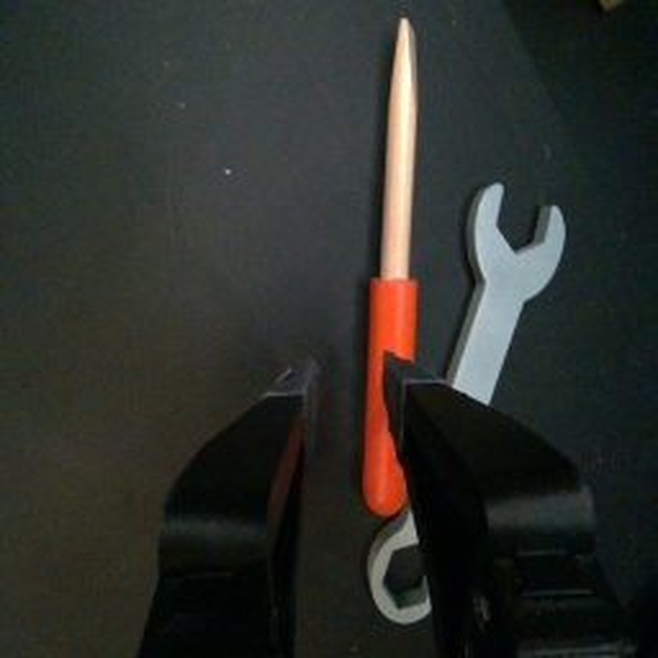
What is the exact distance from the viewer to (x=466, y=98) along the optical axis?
16.5 cm

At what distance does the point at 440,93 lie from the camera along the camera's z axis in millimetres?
163

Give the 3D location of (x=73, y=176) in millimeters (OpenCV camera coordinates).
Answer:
(-92, -40, 142)

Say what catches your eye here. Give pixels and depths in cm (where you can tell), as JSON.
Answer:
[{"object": "screwdriver", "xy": [379, 433]}, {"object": "grey-blue wrench", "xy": [481, 335], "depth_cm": 17.1}]

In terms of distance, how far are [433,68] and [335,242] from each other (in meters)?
0.07

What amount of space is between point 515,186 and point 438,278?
0.04 meters

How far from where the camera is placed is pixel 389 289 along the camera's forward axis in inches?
5.95

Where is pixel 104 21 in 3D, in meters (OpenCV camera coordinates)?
(-0.079, -0.080, 0.139)

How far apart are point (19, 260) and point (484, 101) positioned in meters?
0.18

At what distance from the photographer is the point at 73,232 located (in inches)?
5.68

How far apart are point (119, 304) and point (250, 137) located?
2.65 inches

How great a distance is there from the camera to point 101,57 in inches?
5.52

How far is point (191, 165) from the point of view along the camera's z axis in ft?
0.48

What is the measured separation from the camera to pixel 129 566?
0.16 metres

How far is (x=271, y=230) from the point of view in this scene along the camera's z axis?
154 mm
